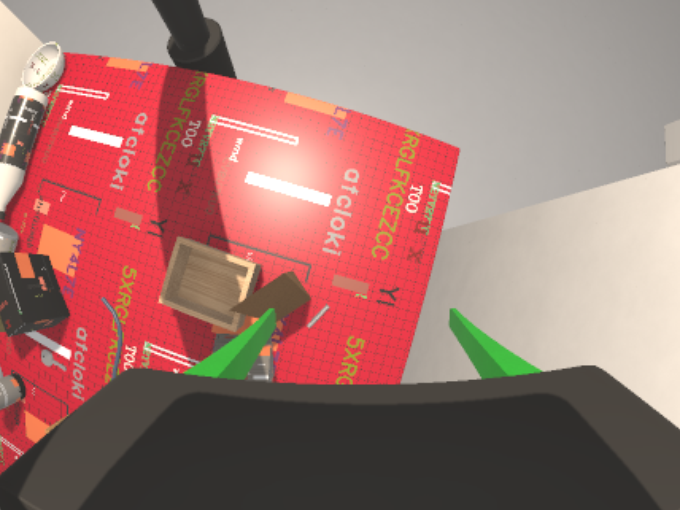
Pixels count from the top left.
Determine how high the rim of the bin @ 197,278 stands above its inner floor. ~4.7 centimeters
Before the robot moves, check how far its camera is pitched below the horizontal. ~84°
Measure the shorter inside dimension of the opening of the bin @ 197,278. ~7.0 centimeters
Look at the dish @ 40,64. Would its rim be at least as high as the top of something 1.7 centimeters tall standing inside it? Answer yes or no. yes
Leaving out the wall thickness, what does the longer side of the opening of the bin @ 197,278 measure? ~9.0 centimeters
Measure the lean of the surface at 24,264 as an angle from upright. ~0°
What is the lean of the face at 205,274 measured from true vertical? ~90°
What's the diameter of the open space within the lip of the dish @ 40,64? ~8.7 centimeters
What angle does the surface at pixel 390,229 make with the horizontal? ~0°
